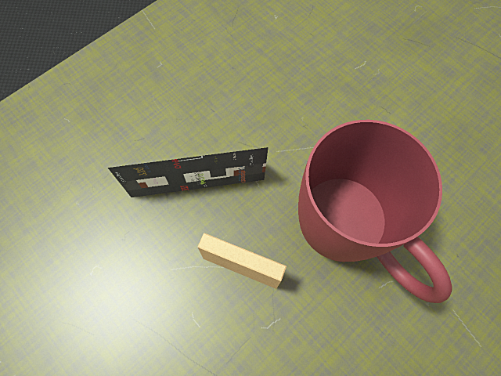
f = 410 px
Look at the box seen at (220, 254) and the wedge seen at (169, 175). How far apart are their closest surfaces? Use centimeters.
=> 4.8
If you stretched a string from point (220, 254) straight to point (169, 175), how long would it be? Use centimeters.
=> 7.0
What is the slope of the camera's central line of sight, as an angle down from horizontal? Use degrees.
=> 70
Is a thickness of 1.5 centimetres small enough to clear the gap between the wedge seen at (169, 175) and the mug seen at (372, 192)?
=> yes
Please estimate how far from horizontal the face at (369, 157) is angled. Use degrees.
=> 86
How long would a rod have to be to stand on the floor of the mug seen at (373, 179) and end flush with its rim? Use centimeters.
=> 8.0
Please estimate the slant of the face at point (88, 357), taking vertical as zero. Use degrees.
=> 90
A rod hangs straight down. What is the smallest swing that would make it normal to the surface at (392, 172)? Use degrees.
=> 86
